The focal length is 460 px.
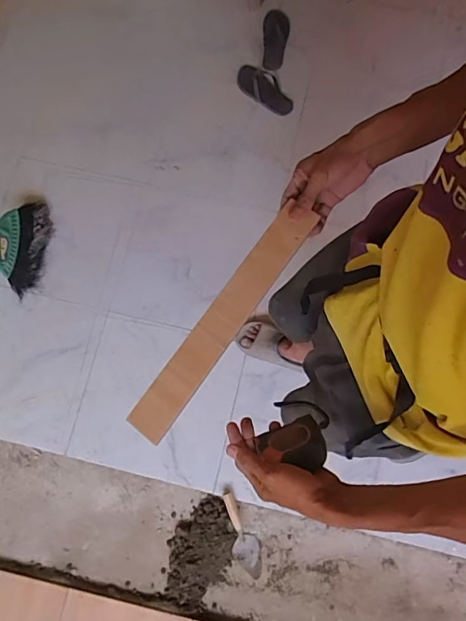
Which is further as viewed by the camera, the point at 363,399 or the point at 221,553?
the point at 221,553

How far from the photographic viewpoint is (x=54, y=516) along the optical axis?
1487 mm

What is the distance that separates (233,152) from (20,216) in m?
0.814

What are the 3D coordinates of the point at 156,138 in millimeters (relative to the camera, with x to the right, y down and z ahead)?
(-294, -661, 1754)

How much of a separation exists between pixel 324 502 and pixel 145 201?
4.636 ft

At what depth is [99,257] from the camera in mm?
1657

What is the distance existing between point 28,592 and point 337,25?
238.1 cm

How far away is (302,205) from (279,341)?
889mm

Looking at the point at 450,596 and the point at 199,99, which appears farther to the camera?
the point at 199,99

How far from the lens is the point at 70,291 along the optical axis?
1614 mm

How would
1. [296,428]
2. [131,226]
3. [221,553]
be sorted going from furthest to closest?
[131,226] → [221,553] → [296,428]

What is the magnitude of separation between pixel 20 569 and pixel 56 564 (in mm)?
114

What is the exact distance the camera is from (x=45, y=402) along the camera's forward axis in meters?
1.516

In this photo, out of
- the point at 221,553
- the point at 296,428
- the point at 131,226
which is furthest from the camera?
the point at 131,226

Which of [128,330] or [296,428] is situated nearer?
[296,428]

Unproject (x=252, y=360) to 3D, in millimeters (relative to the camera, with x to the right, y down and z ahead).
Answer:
(68, 175, 1596)

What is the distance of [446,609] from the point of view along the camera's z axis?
1463 mm

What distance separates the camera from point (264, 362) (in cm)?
160.7

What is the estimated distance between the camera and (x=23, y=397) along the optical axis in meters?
1.518

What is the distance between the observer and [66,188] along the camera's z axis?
169.1 cm

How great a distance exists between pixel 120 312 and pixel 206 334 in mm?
1003

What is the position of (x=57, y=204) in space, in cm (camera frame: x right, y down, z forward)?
(-64.9, -39.3, 168.5)

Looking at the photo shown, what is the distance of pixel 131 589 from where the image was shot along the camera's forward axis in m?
1.450
